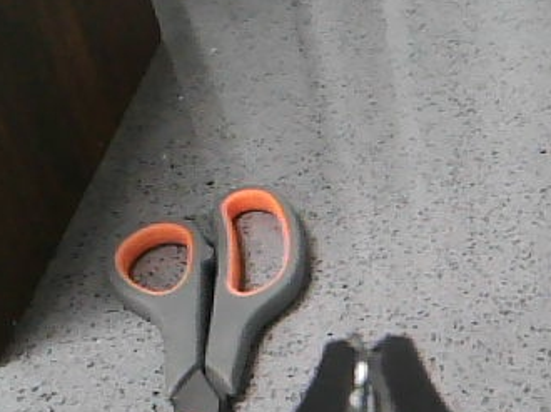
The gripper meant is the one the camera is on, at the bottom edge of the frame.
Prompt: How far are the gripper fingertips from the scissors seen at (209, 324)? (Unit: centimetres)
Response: about 18.6 cm

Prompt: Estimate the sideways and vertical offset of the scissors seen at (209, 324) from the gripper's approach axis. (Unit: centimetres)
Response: 5.6 cm left, 8.2 cm down

